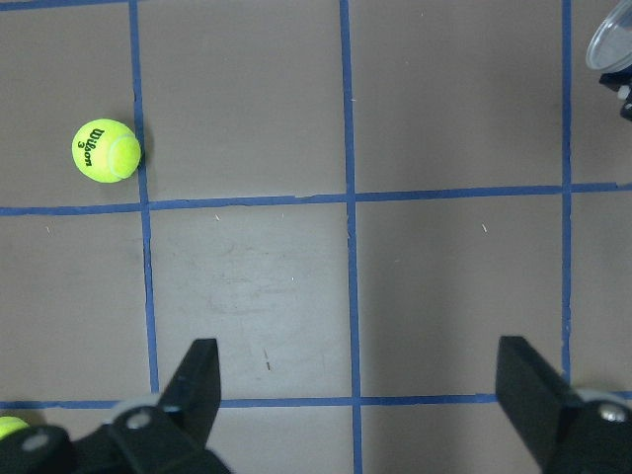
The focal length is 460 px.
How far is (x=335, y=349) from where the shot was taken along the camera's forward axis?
0.524m

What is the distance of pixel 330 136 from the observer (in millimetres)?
518

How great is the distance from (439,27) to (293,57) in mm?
168

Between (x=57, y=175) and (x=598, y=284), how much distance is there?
0.634 metres

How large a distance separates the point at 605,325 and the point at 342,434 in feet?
1.058

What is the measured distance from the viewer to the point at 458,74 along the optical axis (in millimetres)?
516

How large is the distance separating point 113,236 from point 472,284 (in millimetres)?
418

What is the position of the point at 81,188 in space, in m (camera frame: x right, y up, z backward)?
(-0.279, 0.056, -0.533)

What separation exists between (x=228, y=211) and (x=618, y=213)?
44.0 centimetres

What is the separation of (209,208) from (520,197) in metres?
0.353

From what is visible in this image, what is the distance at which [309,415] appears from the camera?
1.723ft

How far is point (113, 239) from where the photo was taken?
533 mm

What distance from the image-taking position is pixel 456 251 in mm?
516

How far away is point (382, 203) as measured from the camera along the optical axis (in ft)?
1.700

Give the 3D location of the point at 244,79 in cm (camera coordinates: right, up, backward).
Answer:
(-8.6, 17.8, -52.0)

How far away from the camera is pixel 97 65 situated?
0.527 m

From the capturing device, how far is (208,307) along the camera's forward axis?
530mm

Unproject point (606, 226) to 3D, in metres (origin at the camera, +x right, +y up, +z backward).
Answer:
(0.322, 0.011, -0.512)
